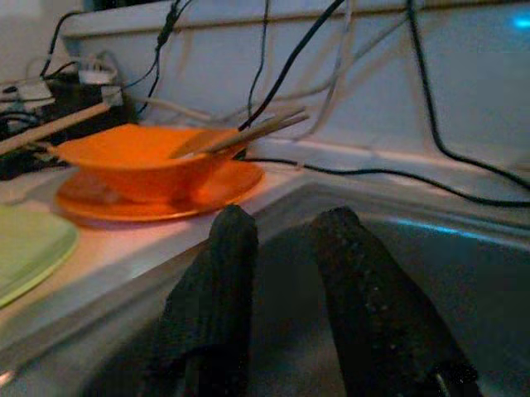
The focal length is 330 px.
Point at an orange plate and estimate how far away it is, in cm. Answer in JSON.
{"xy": [84, 196], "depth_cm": 33.3}
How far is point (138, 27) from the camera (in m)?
0.561
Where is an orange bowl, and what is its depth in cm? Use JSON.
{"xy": [133, 173], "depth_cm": 27.6}
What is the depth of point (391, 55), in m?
0.354
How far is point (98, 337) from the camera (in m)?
0.173
